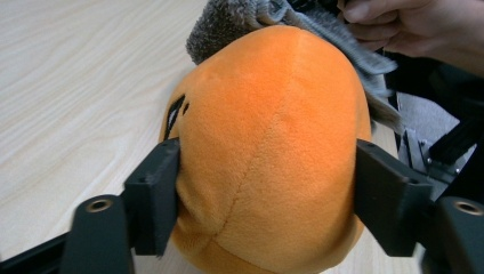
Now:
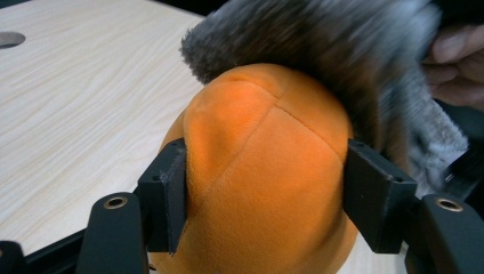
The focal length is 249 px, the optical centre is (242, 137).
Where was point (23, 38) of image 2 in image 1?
out of view
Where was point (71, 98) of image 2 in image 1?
[27, 71]
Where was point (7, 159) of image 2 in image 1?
out of view
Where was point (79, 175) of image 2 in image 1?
[38, 156]
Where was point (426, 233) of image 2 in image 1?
on the gripper
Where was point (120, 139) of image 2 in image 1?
[90, 115]
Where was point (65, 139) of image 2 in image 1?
[20, 116]
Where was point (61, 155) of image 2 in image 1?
[13, 135]
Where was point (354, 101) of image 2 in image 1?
moved
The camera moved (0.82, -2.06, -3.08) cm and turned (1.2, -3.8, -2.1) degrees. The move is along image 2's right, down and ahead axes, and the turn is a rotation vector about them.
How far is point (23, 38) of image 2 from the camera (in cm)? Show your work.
Same point in image 1: out of view, so can't triangulate
Estimated depth ~ 34.0 cm
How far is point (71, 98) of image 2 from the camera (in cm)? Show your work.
Same point in image 1: (27, 71)
Lens distortion: small
Corrected for the turn = (27, 71) rotated by (-1.2, 3.8, 2.1) degrees = (58, 73)
Disparity in y = 73 - 98 = -25 px
Pixels from centre = 73 - 137 = -64 px
Depth = (focal length * move down - pixels from centre * move ahead) / disparity = (249 * (-2.06) - (-64) * (-3.08)) / (-25) = (-512.94 - 197.12) / (-25) = -710.06 / (-25) = 28.4 cm
